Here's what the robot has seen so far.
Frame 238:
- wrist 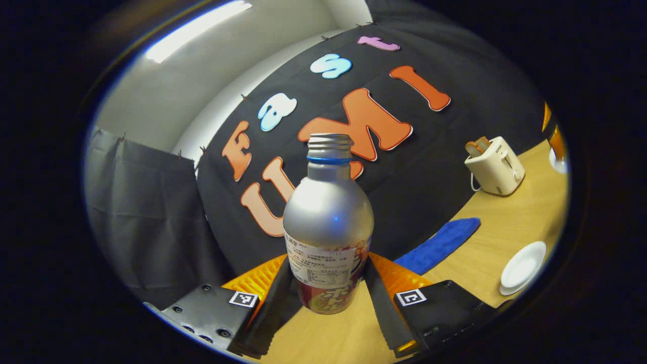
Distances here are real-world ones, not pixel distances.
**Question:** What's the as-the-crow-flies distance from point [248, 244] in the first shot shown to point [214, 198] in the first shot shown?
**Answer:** 16.5 in

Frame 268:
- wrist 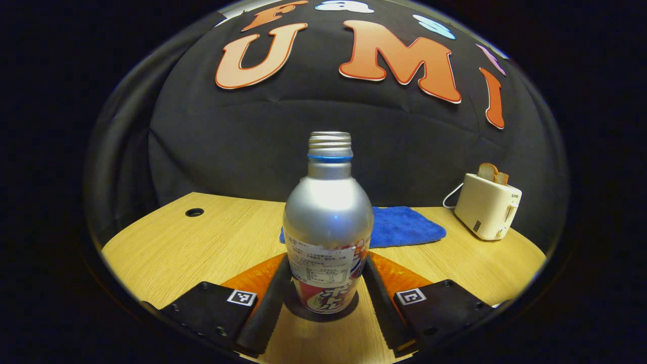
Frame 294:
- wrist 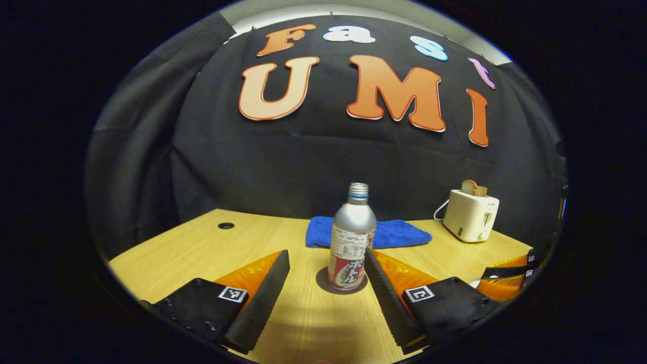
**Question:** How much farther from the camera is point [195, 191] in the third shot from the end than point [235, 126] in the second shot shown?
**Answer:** 20.8 in

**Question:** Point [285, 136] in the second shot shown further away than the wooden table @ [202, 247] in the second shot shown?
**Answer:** yes

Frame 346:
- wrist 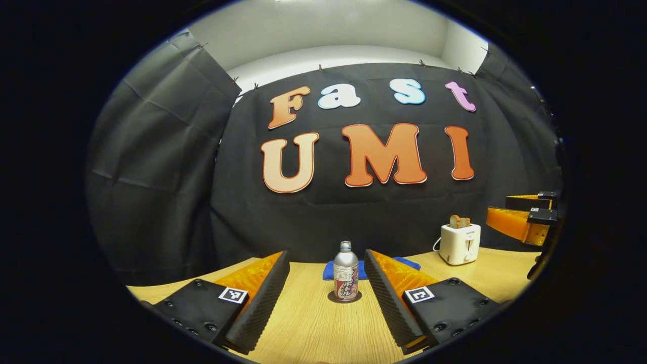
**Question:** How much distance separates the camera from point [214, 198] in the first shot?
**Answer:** 31.3 in

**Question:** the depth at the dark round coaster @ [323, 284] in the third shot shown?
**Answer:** 8.2 in

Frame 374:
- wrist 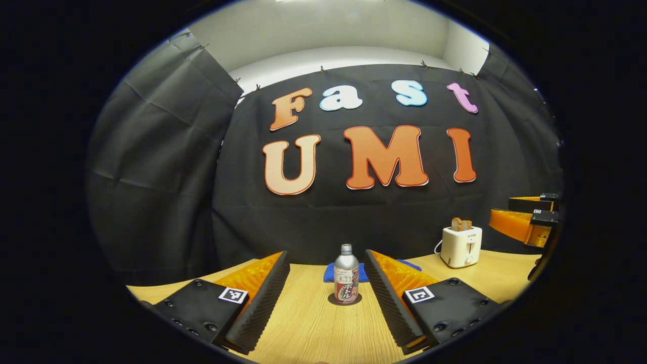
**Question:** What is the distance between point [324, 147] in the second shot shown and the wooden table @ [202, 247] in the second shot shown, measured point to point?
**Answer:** 10.5 in

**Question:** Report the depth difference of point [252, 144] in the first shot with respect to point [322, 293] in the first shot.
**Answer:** 26.3 in

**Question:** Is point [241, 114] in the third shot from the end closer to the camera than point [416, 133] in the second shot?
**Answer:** no

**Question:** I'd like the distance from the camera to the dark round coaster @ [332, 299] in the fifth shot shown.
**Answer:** 12.4 in

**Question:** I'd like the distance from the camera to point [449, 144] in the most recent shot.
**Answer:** 21.8 in

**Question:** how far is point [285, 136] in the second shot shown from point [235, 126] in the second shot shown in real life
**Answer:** 5.5 in

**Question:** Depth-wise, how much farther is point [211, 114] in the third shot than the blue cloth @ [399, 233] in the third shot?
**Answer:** 3.1 in

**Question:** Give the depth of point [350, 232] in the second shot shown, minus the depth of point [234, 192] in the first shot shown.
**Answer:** -26.3 in

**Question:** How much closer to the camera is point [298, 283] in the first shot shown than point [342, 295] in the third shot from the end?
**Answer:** 2.9 in

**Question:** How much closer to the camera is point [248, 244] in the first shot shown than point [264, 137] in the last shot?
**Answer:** 8.5 in

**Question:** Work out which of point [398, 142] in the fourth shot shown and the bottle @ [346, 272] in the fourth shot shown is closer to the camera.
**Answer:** the bottle @ [346, 272] in the fourth shot shown

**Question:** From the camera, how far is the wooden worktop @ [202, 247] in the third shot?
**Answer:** 9.9 in

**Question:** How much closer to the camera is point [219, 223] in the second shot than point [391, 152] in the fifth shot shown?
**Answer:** 13.7 in

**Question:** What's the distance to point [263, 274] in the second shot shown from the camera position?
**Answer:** 3.8 in

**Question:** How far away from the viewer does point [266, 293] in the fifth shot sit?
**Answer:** 3.0 in

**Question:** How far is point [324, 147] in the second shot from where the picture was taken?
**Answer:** 3.3 in

